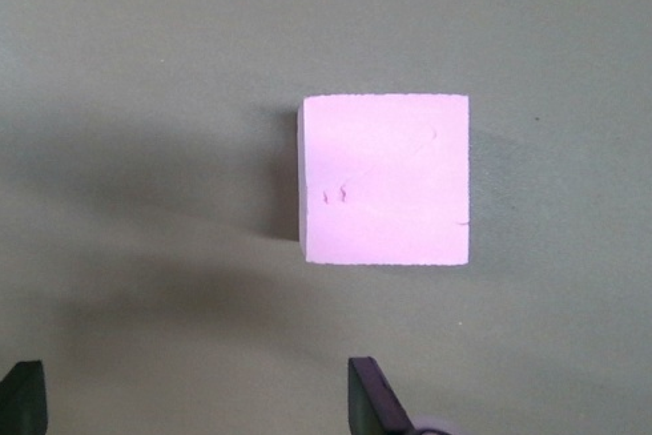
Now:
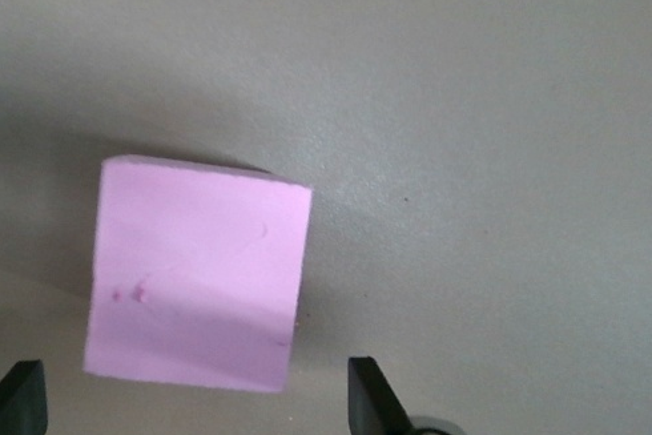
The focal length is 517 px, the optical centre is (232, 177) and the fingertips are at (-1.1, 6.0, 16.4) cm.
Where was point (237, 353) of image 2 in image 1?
[426, 234]
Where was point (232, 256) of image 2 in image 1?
[411, 156]
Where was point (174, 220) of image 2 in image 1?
[362, 134]
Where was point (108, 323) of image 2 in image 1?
[321, 221]
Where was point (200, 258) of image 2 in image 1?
[386, 162]
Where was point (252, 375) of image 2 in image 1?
[441, 251]
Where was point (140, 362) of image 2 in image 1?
[350, 249]
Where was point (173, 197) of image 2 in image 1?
[358, 118]
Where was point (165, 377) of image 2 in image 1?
[371, 259]
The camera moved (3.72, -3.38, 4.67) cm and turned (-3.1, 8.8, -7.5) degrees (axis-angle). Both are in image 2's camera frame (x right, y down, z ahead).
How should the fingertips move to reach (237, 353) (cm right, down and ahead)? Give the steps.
Same point in image 1: (426, 234)
Lens distortion: small
Corrected for the turn = (426, 234) rotated by (3.1, -8.8, 7.5) degrees = (332, 223)
Parallax in y = 223 - 353 = -130 px
Pixels from centre = 223 - 177 = 46 px
Depth = (focal length × move down - pixels from centre × move ahead) / parallax = (517 × (-3.38) - 46 × 4.67) / (-130) = (-1747.46 - 214.82) / (-130) = -1962.28 / (-130) = 15.1 cm
Right of the camera = (x - centre x) × depth / focal length = (237 - 232) × 15.1 / 517 = 0.1 cm
Down from the camera = (y - centre y) × depth / focal length = (353 - 177) × 15.1 / 517 = 5.1 cm
From the fingertips = (right, down, depth) - fingertips = (0.1, 5.1, 15.1) - (-1.1, 6.0, 16.4) = (1.2, -0.9, -1.3) cm
Would closing now pinch that exact spot? yes
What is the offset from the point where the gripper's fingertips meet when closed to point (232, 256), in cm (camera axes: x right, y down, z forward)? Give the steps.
Same point in image 1: (411, 156)
Lens distortion: small
Corrected for the turn = (411, 156) rotated by (3.1, -8.8, 7.5) degrees = (329, 147)
Parallax in y = 147 - 256 = -109 px
Pixels from centre = 147 - 177 = -30 px
Depth = (focal length × move down - pixels from centre × move ahead) / parallax = (517 × (-3.38) - (-30) × 4.67) / (-109) = (-1747.46 - (-140.1)) / (-109) = -1607.36 / (-109) = 14.7 cm
Right of the camera = (x - centre x) × depth / focal length = (232 - 232) × 14.7 / 517 = 0.0 cm
Down from the camera = (y - centre y) × depth / focal length = (256 - 177) × 14.7 / 517 = 2.2 cm
From the fingertips = (right, down, depth) - fingertips = (0.0, 2.2, 14.7) - (-1.1, 6.0, 16.4) = (1.1, -3.8, -1.7) cm
Would closing now pinch that exact spot? no
